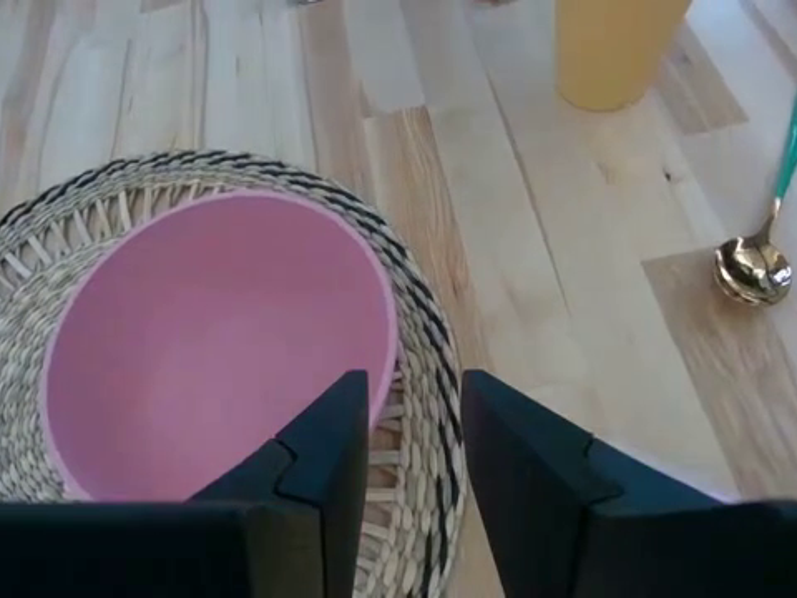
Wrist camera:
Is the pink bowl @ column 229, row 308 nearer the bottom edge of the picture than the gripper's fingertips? no
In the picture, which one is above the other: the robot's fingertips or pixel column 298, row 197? pixel column 298, row 197
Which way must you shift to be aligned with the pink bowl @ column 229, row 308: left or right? left
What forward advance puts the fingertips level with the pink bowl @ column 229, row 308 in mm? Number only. 166
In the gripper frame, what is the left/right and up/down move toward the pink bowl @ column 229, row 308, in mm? left 83 and down 42
